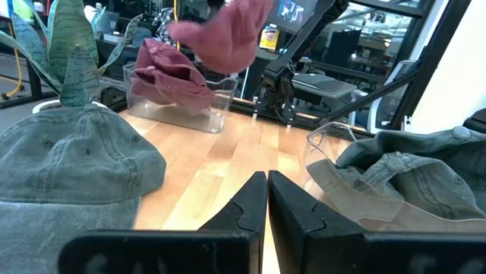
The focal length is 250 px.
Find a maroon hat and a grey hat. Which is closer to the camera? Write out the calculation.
Maroon hat: pixel (169, 81), depth ≈ 51.5 cm
Grey hat: pixel (81, 166), depth ≈ 27.3 cm
Depths: 27.3 < 51.5
Closer to the camera: grey hat
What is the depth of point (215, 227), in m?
0.059
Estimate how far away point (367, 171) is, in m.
0.307
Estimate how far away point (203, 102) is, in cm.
55.7
